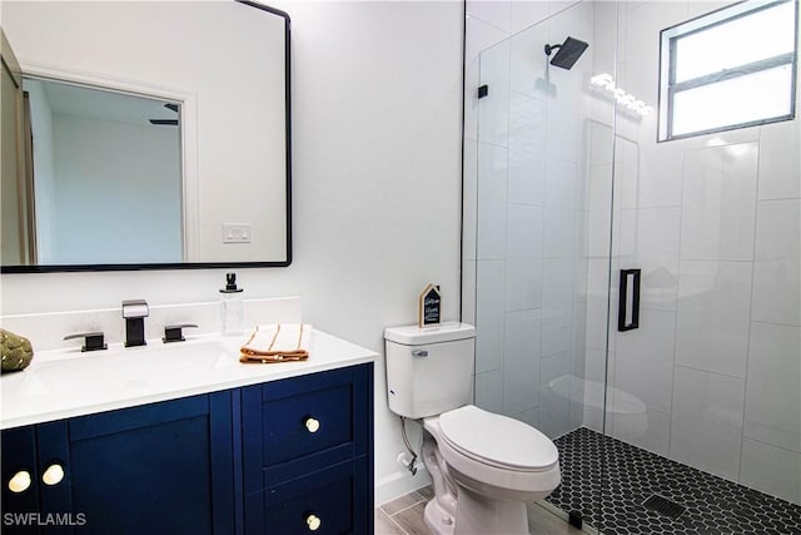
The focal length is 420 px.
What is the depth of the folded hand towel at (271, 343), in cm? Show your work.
Opposite edges: (241, 345), (310, 341)
Physical span ≈ 18.9 cm
Span in the image = √((310 - 241)² + (345 - 341)²) = 69 px
Depth = focal length · physical span / span in the image = 420 · 18.9 / 69 = 115.0 cm
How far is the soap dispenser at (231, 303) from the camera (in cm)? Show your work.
Opposite edges: (230, 271), (233, 335)
Physical span ≈ 20.7 cm
Span in the image = √((233 - 230)² + (335 - 271)²) = 64 px
Depth = focal length · physical span / span in the image = 420 · 20.7 / 64 = 135.8 cm
